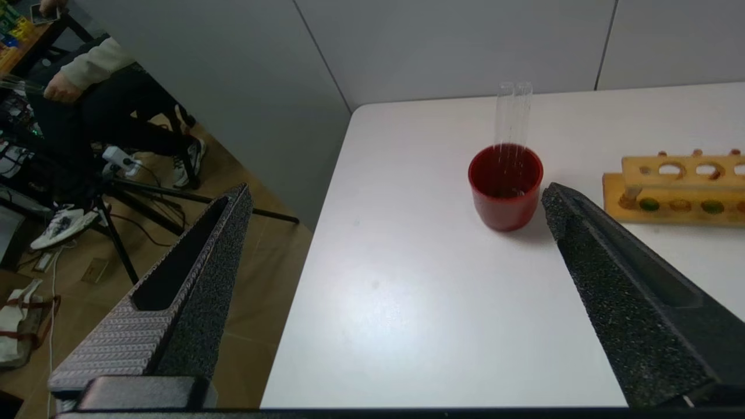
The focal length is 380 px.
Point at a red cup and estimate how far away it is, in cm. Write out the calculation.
Pixel: (505, 181)
Endpoints: (500, 145), (515, 229)
Span in pixels = √((515 − 500)² + (229 − 145)²) = 85 px
Physical span ≈ 10.7 cm
Distance from the camera = focal length × physical span ÷ span in pixels = 380 × 10.7 ÷ 85 = 47.8 cm
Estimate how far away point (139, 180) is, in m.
2.158
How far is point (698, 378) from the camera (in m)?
0.064
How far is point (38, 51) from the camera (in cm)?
161.4
